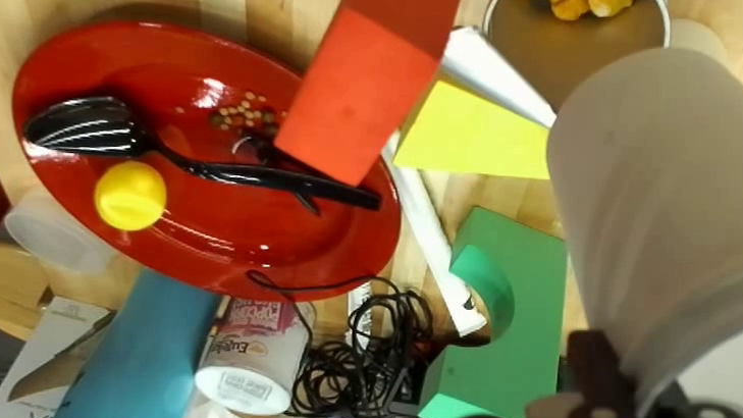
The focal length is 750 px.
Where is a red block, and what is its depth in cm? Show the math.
Location: (370, 75)
Endpoints: (332, 21), (436, 70)
Size in pixels = √((436 − 332)² + (70 − 21)²) = 115 px
Physical size ≈ 3.7 cm
Depth = focal length × physical size ÷ size in pixels = 750 × 3.7 ÷ 115 = 24.1 cm
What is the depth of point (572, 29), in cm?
36.2
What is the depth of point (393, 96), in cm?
25.9
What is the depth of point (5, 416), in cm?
62.1
